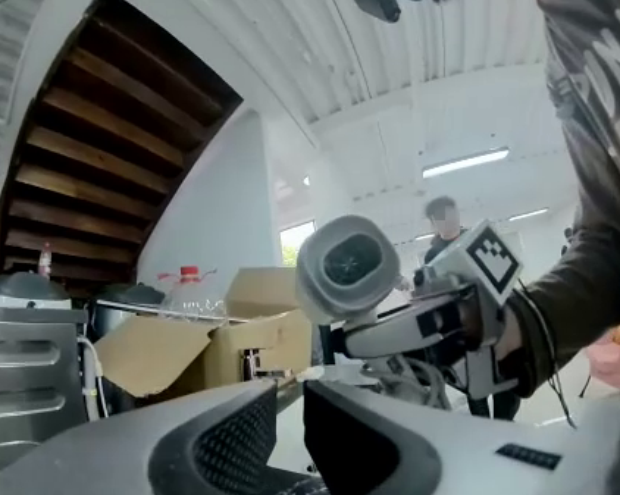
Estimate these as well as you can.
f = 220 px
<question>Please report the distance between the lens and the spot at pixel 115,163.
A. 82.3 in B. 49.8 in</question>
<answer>B. 49.8 in</answer>
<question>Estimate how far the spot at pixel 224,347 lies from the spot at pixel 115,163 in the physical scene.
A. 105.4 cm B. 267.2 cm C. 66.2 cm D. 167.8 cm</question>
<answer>D. 167.8 cm</answer>
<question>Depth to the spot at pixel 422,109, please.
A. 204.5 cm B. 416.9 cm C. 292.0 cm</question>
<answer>A. 204.5 cm</answer>
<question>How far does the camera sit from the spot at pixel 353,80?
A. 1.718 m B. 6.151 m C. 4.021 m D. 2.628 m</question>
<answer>A. 1.718 m</answer>
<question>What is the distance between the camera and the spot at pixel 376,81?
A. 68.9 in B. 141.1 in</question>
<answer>A. 68.9 in</answer>
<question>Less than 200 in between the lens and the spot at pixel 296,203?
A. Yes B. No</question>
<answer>A. Yes</answer>
